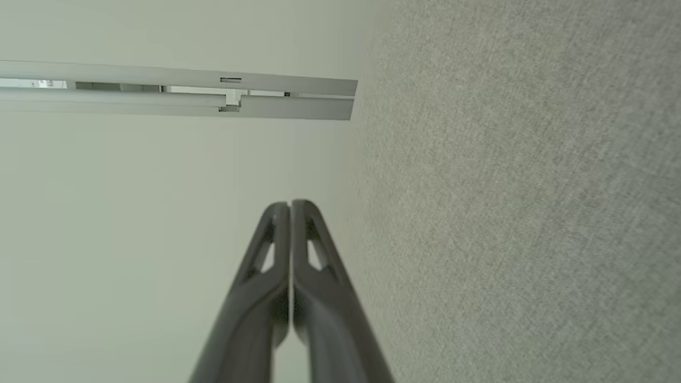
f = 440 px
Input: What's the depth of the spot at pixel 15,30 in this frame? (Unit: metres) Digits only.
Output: 0.599
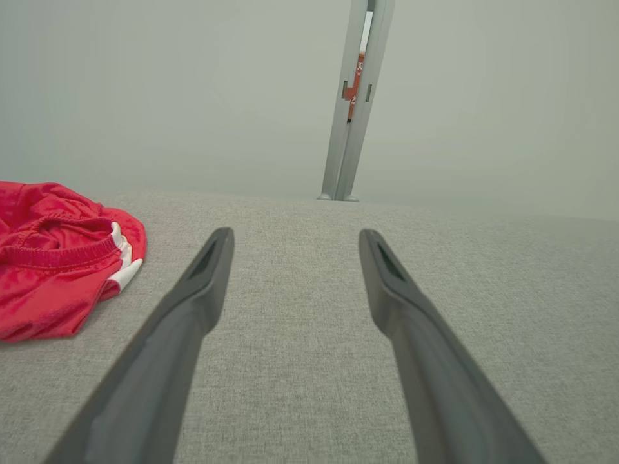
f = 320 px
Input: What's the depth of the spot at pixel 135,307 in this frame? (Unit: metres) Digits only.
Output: 0.240
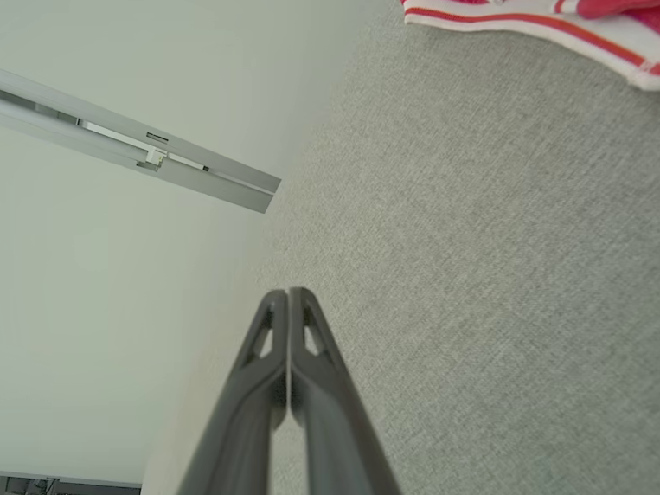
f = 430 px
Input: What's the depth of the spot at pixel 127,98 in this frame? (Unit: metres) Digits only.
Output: 0.639
